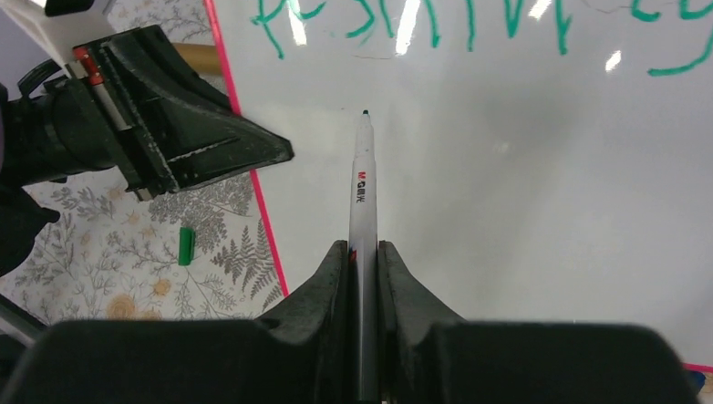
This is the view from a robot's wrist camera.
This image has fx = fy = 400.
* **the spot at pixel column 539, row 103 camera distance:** 211 millimeters
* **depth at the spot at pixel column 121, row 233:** 461 millimeters
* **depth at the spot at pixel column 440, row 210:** 262 millimeters
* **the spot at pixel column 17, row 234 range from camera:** 272 millimeters
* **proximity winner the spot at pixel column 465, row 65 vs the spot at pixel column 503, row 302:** the spot at pixel column 465, row 65
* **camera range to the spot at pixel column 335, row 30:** 218 millimeters
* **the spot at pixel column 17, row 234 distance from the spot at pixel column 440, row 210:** 289 millimeters
